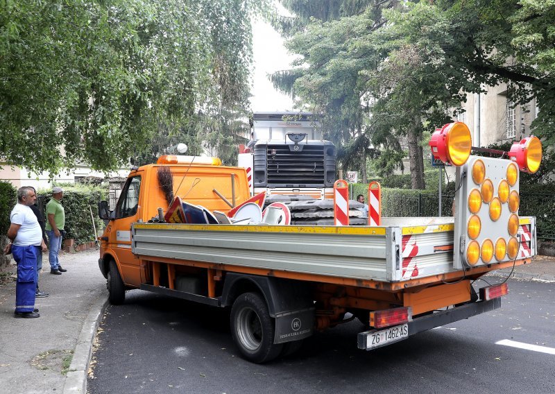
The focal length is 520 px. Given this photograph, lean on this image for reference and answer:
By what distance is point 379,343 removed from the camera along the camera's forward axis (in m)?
4.30

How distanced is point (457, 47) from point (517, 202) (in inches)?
383

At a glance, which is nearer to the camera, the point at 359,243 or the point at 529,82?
the point at 359,243

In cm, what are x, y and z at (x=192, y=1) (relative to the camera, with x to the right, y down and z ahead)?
(-184, -423, 1123)

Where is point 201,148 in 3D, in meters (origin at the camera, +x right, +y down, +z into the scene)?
(-4.88, -3.10, 33.34)

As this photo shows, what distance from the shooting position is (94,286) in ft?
32.5

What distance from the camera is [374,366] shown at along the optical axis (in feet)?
16.7

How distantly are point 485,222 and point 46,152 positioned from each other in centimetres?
862

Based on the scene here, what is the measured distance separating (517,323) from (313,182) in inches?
297

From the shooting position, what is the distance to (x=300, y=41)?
70.6ft

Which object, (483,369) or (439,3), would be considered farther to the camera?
(439,3)

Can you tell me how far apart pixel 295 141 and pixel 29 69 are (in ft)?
24.8

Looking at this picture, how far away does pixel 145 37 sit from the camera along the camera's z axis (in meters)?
9.88

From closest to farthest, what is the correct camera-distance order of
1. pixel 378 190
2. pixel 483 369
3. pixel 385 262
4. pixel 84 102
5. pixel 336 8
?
pixel 385 262
pixel 483 369
pixel 378 190
pixel 84 102
pixel 336 8

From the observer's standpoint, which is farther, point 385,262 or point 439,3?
point 439,3

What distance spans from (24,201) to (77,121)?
298 cm

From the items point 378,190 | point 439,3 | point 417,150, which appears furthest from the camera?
point 417,150

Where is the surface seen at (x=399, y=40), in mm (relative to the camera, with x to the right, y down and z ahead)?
(3268, -4199, 13938)

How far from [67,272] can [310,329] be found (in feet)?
27.6

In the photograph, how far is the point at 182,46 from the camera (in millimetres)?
10344

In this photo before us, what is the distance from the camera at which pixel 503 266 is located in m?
4.93

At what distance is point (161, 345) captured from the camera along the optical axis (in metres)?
6.11

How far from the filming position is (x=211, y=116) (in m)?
26.3
